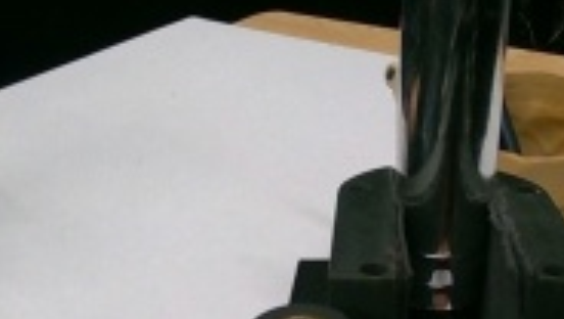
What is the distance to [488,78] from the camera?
84 millimetres

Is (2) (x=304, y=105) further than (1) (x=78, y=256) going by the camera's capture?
Yes

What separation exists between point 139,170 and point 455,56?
1.165 feet

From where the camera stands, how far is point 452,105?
0.276 feet

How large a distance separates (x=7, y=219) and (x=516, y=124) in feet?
0.933

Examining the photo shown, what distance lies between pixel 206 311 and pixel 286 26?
0.463 meters

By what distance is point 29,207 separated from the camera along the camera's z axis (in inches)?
15.87

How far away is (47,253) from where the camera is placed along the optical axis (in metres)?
0.354

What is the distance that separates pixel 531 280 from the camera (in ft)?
0.228

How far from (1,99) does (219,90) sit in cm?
18.7

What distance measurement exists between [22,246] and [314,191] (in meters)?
0.153

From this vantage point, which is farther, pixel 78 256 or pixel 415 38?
pixel 78 256

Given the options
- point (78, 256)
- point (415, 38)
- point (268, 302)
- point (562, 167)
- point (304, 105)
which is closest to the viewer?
point (415, 38)

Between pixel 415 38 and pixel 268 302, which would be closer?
pixel 415 38

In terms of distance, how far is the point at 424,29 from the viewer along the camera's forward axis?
0.083m

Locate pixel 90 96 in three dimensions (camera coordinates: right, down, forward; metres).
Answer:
(-0.146, -0.048, 0.549)

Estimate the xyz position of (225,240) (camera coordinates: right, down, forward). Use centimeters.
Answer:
(-2.7, 4.0, 33.4)

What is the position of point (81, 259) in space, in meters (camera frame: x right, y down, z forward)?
(-0.098, 0.050, 0.344)

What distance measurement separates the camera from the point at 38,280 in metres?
0.335

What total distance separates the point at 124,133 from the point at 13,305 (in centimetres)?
17.7

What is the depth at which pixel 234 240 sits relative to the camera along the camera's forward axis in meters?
0.332

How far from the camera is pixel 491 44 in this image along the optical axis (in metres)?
0.082

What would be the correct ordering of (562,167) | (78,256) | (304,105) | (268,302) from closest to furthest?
1. (562,167)
2. (268,302)
3. (78,256)
4. (304,105)
